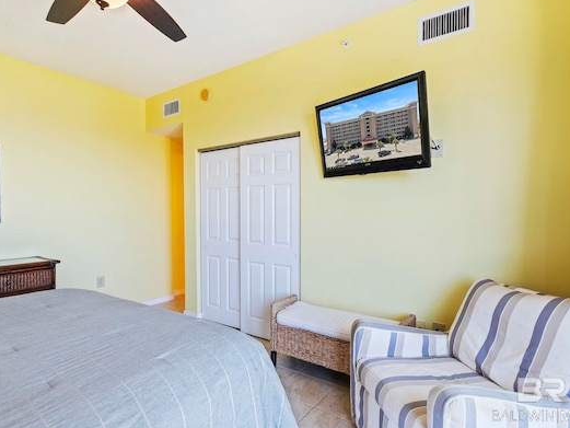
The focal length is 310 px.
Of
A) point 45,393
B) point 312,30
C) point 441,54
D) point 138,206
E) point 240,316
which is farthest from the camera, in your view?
point 138,206

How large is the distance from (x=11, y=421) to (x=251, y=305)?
2488 millimetres

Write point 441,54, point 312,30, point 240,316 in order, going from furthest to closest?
point 240,316, point 312,30, point 441,54

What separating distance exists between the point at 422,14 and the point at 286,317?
2384 mm

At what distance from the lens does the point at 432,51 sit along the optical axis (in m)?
2.16

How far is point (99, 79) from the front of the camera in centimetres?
339

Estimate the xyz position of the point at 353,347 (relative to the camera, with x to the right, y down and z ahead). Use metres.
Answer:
(0.39, 0.77, 1.78)

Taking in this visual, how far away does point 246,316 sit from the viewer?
3.21m

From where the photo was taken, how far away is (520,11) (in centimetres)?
190

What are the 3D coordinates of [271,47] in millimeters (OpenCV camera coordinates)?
(-123, -1511, 2824)

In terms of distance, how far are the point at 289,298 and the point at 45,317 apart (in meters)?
1.72

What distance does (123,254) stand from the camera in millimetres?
3785

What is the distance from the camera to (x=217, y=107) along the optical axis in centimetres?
332

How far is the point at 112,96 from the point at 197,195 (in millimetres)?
1592

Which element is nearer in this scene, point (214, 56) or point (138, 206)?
point (214, 56)

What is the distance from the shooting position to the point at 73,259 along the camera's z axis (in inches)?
131

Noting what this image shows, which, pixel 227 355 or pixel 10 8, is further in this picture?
pixel 10 8

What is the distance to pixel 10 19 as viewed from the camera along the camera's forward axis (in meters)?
2.31

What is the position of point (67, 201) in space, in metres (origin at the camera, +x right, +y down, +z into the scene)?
(-2.36, -0.13, 3.28)

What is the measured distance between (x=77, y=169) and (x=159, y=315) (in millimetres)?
2693

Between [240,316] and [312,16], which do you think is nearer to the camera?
[312,16]

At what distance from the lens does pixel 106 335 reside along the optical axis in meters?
1.25

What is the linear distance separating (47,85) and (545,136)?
13.9 ft
